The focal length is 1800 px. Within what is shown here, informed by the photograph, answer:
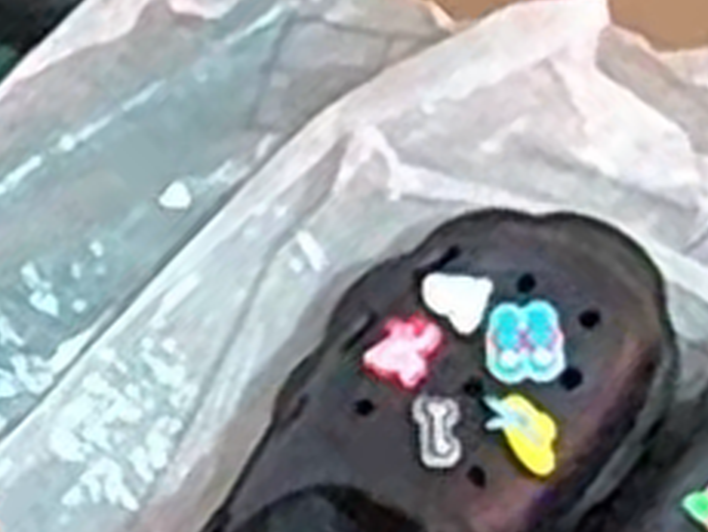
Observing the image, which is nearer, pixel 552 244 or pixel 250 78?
pixel 552 244

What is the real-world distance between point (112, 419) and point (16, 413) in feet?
0.118

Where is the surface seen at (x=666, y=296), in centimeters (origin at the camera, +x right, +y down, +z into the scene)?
(11.0, 1.1, 64.2)

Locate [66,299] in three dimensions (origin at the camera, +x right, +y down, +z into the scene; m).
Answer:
(-0.106, 0.012, 0.658)

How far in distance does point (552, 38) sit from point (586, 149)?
1.62 inches

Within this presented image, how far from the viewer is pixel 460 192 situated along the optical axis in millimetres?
651

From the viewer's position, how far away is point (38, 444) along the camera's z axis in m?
0.638

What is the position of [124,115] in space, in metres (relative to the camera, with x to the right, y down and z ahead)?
(-0.085, -0.056, 0.671)

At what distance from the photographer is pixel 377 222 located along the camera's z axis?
65.1 centimetres

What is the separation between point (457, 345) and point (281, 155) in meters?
0.113

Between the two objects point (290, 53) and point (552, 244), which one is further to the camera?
point (290, 53)

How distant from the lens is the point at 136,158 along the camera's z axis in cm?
67.1

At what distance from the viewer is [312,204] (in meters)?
0.649

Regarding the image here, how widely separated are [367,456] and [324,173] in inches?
4.87

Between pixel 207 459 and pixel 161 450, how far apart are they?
17 millimetres

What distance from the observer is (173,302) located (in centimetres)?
64.8

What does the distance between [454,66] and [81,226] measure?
0.147 meters

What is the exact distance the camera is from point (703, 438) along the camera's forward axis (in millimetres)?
601

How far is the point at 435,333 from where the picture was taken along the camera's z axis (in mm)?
587

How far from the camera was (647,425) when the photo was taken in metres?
0.613
